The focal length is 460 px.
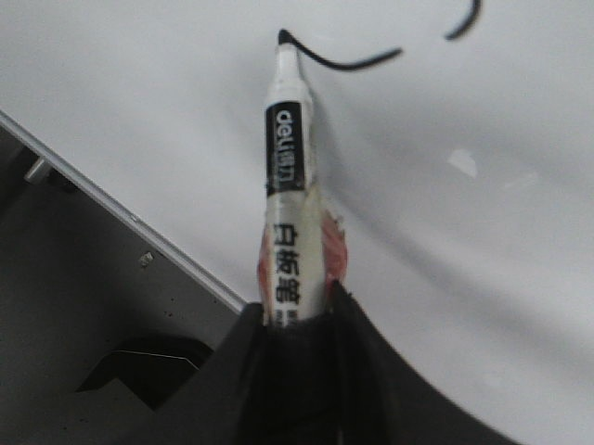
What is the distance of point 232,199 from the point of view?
228mm

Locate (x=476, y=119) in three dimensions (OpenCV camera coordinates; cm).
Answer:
(5.1, -2.6, 12.7)

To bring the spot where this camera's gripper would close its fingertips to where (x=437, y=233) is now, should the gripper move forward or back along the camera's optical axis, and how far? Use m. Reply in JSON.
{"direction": "forward", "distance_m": 0.042}

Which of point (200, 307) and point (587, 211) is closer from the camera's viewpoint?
point (587, 211)

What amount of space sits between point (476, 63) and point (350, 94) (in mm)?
41

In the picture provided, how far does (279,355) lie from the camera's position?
0.283 feet

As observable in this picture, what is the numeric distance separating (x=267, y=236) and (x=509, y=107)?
2.84 inches

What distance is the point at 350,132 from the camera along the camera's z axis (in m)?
0.157

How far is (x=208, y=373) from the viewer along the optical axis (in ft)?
0.267

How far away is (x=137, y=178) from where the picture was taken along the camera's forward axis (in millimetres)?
279

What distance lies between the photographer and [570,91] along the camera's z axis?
110mm

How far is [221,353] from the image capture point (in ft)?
0.292

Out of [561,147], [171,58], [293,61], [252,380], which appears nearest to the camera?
[252,380]

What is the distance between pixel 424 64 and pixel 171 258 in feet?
0.764

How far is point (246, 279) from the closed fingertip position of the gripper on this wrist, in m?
0.158

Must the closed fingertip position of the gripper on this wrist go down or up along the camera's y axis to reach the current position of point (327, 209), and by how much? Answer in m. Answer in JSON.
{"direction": "up", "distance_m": 0.032}

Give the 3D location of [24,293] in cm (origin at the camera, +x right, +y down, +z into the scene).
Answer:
(-61.3, 18.6, 104.9)

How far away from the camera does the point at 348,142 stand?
16.0 cm

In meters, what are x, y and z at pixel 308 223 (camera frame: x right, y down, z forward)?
(0.004, 0.003, 0.124)

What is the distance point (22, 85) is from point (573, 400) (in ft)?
1.108

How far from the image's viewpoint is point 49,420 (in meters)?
0.635

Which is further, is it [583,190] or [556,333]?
[556,333]

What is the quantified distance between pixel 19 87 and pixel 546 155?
31.0cm

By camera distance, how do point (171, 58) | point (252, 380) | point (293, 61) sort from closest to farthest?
point (252, 380), point (293, 61), point (171, 58)

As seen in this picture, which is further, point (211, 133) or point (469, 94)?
point (211, 133)

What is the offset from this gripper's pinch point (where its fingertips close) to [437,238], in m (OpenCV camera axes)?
(0.047, -0.023, 0.043)
